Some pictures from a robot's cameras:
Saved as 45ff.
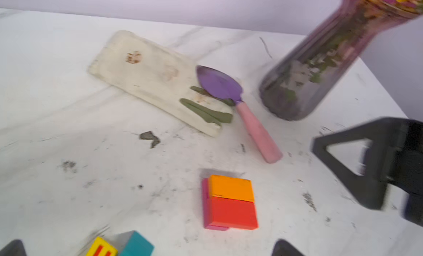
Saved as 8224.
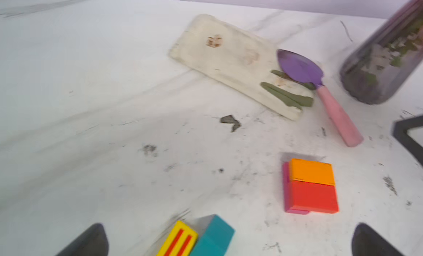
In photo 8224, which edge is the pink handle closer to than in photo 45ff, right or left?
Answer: right
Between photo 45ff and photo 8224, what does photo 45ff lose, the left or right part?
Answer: left
